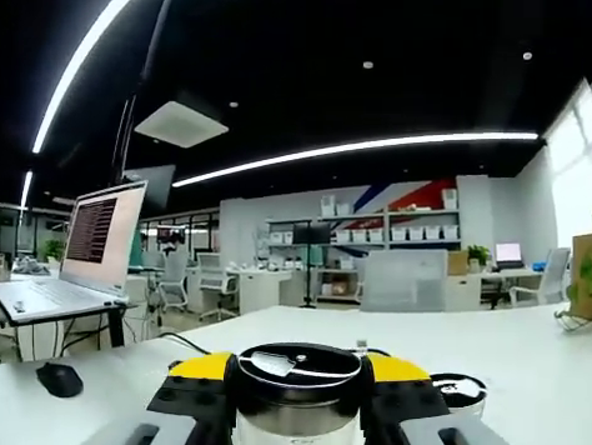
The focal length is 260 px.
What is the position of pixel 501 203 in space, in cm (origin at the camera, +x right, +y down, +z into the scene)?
(386.5, -42.6, 385.5)

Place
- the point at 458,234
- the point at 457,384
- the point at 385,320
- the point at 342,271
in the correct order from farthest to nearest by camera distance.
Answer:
1. the point at 342,271
2. the point at 458,234
3. the point at 385,320
4. the point at 457,384

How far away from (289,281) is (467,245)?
3280 mm

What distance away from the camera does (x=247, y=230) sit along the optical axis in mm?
5548

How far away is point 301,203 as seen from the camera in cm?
563.9

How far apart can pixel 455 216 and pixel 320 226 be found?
268.9cm

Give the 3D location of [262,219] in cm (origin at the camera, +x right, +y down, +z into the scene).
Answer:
(-70.5, -6.9, 559.2)

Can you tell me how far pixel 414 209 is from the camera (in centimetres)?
467.1

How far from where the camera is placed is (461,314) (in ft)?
2.47

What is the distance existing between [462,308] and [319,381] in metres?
2.82

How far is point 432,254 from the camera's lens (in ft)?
4.02

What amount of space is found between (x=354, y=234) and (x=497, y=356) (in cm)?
490.9

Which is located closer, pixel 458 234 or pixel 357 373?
pixel 357 373

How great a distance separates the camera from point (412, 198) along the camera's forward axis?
4861 mm

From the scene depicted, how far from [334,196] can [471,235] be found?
115.71 inches

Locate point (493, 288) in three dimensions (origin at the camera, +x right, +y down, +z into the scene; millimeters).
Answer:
(2576, 818, 2637)

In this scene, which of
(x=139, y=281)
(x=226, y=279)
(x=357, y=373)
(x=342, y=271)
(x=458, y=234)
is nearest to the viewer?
(x=357, y=373)

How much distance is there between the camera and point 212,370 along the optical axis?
84 mm

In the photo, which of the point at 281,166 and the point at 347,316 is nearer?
the point at 347,316

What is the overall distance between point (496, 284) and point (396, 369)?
12.099 feet

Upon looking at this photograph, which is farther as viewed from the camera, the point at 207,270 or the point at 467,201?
the point at 467,201

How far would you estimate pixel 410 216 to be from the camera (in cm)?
479.6

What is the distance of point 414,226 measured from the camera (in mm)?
4736
